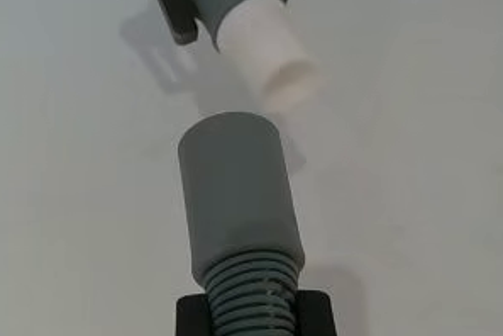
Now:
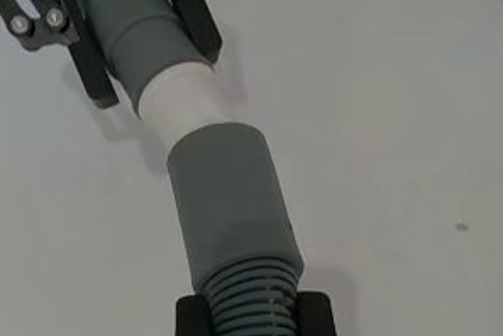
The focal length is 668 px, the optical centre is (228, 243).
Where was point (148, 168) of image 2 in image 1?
hidden
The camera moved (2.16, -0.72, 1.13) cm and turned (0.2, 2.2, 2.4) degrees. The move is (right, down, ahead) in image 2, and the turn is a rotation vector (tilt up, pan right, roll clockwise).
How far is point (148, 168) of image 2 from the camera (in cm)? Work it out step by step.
Match in image 1: hidden, so can't triangulate
Estimated depth: about 32.0 cm
